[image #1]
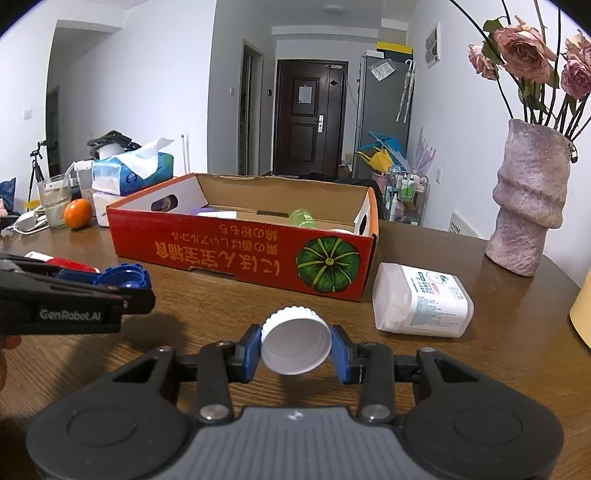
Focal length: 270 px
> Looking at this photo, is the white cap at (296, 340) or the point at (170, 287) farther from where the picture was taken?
The point at (170, 287)
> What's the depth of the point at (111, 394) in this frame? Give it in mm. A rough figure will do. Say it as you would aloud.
Fifty-three millimetres
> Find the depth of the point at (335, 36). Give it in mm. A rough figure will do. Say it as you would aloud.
Three thousand two hundred ten millimetres
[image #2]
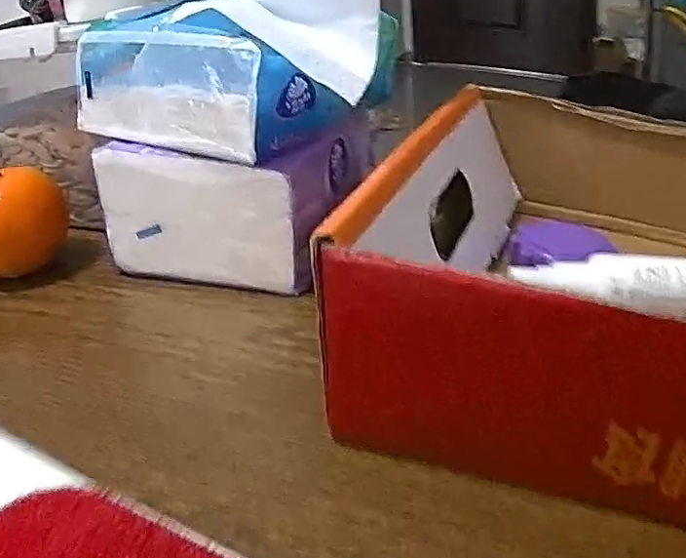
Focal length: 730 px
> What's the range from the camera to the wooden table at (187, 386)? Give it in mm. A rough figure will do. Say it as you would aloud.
Two hundred sixty-four millimetres
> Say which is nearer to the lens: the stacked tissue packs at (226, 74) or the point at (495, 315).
The point at (495, 315)
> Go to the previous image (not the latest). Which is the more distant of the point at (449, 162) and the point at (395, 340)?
The point at (449, 162)
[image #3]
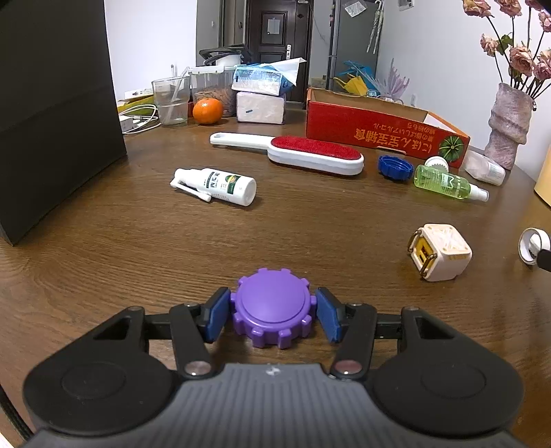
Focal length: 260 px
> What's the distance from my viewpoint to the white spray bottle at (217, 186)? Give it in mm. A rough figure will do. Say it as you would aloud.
Two hundred forty-eight millimetres
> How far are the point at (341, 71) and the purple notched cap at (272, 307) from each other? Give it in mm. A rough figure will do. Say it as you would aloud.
Three thousand eighty-one millimetres
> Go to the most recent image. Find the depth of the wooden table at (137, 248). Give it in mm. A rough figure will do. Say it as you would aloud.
Two hundred three millimetres
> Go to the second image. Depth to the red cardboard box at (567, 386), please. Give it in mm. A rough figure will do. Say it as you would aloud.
One hundred ninety-one millimetres
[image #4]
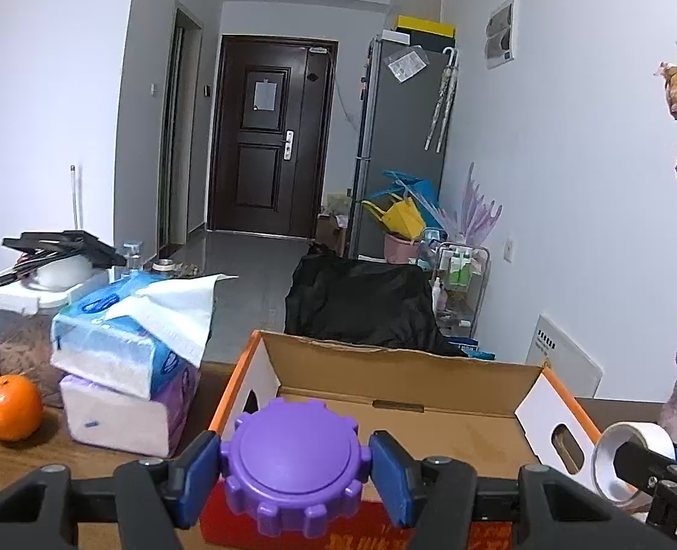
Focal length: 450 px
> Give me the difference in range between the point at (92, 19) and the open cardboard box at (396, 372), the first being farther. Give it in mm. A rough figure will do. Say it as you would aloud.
One thousand five hundred seventy-four millimetres
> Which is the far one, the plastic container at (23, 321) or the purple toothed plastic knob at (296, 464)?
The plastic container
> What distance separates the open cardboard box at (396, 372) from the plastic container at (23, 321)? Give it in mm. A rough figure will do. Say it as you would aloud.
Three hundred seventy-nine millimetres
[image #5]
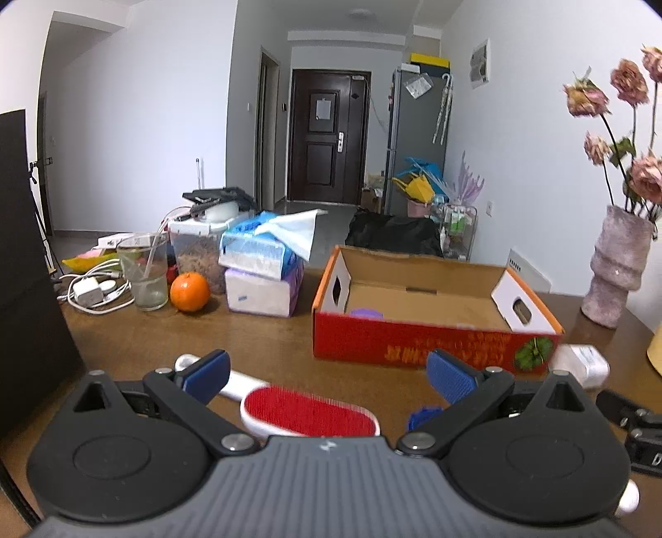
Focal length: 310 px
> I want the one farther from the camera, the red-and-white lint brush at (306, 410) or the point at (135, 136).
The point at (135, 136)
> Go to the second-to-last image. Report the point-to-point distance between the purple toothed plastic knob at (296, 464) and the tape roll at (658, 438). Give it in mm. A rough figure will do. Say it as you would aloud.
One hundred eighty millimetres
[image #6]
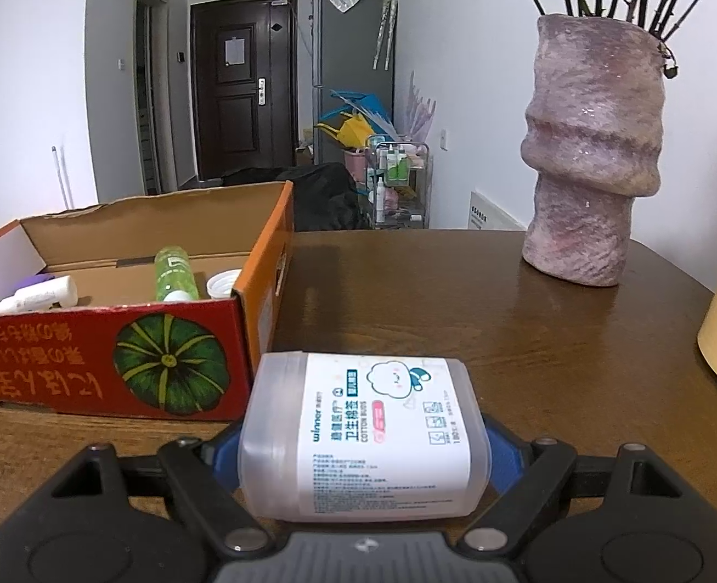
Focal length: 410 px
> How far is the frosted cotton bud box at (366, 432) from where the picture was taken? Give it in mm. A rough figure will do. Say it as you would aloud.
One hundred fourteen millimetres
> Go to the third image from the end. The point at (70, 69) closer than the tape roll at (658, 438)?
No
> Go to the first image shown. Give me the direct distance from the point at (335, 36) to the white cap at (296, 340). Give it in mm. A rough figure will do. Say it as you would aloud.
Four thousand eight hundred sixty-five millimetres
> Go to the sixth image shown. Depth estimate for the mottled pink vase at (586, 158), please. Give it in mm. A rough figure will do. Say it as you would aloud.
Two hundred seventy-seven millimetres
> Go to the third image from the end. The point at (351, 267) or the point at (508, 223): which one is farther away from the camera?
The point at (508, 223)
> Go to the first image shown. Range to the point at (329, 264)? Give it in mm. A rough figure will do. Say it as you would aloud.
Two hundred fifty millimetres
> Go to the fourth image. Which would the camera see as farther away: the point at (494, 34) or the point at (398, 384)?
The point at (494, 34)
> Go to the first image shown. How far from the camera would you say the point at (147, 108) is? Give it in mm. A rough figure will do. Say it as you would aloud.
Two thousand two hundred eighty-eight millimetres
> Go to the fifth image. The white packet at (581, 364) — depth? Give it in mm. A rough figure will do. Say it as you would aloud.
Two hundred eighty-nine millimetres
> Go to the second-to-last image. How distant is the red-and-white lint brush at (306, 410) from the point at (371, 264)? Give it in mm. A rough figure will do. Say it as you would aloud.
Three hundred thirty-two millimetres
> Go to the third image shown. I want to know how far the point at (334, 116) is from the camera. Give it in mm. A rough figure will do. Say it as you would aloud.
Three hundred ninety-nine millimetres
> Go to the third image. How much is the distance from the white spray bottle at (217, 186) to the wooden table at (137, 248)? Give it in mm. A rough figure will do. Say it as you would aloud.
Ninety-seven millimetres
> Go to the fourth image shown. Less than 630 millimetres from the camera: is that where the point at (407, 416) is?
Yes
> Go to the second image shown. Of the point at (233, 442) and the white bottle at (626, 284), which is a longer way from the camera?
The white bottle at (626, 284)
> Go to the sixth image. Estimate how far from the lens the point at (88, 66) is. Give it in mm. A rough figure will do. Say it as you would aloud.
One thousand eight hundred sixty millimetres
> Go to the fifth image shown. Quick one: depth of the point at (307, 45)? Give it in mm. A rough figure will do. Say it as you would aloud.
Three thousand six hundred fifty-six millimetres
